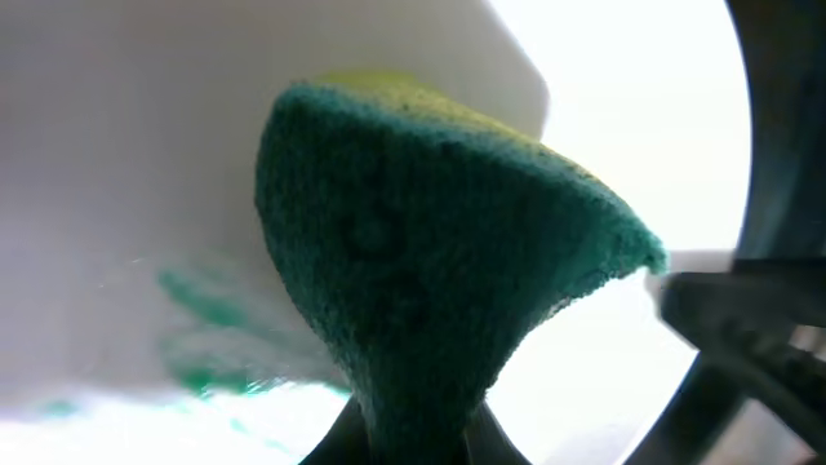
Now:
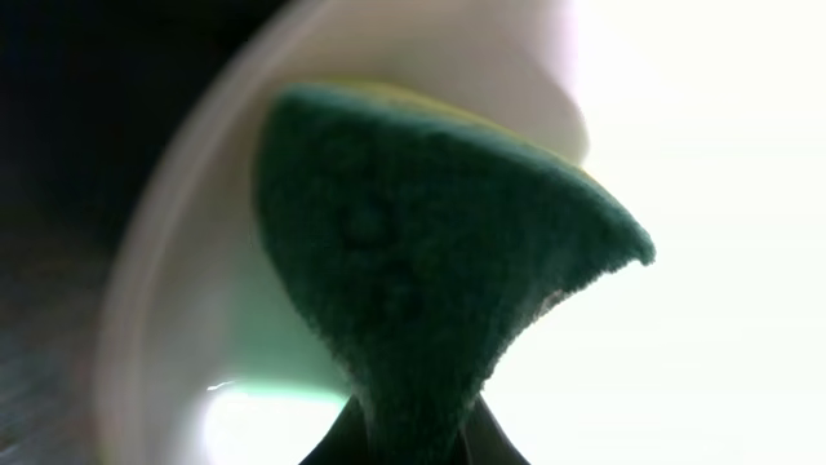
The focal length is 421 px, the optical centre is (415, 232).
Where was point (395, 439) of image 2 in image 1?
on the gripper
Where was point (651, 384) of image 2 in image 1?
hidden
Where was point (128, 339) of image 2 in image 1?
out of view
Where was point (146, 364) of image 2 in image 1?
out of view
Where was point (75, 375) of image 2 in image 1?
out of view
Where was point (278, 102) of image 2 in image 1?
moved
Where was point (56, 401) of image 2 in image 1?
out of view
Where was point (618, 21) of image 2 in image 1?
out of view
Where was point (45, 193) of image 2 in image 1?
out of view
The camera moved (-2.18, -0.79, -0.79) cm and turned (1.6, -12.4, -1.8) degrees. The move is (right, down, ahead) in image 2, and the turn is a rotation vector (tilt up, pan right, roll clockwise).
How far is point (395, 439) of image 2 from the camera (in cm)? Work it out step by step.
In image 1: it moves with the camera, so can't triangulate
Depth ≈ 6.6 cm
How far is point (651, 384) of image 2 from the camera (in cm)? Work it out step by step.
In image 1: hidden, so can't triangulate
Depth ≈ 13.3 cm
